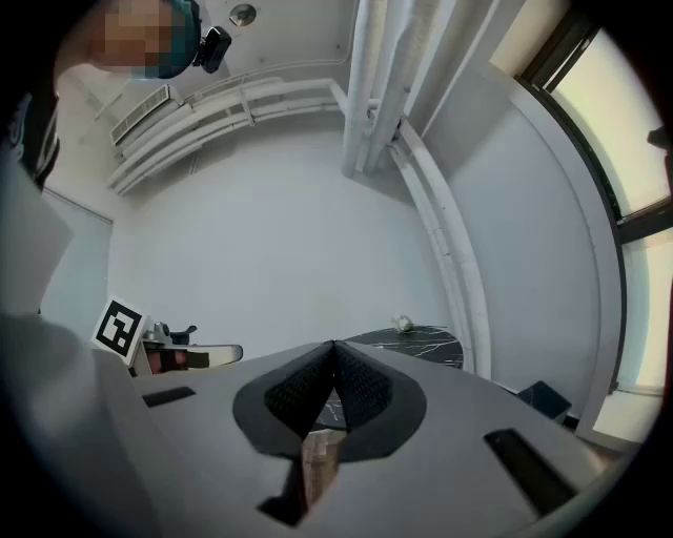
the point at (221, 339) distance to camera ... 971 millimetres
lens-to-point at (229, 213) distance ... 1154 millimetres
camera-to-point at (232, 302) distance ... 1031 millimetres
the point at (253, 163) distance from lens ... 1252 millimetres
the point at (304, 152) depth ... 1297 millimetres
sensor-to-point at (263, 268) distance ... 1092 millimetres
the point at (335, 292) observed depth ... 1092 millimetres
